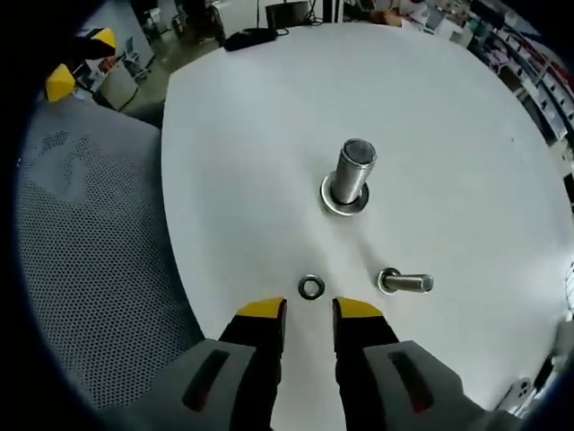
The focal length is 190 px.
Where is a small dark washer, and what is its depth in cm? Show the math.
Location: (310, 286)
Edges: (298, 287), (325, 287)
Apparent span = 325 - 298 = 27 px
True span ~ 2.1 cm
Distance from the camera = focal length * true span / apparent span = 190 * 2.1 / 27 = 14.8 cm
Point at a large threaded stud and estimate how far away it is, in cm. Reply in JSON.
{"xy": [349, 175], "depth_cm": 10.3}
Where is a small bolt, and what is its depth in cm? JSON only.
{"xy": [405, 283], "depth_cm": 9.4}
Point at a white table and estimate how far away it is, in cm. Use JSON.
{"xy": [268, 135], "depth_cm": 18.1}
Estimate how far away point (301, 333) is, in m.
0.128
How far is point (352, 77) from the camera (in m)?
0.208
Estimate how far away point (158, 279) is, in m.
0.141
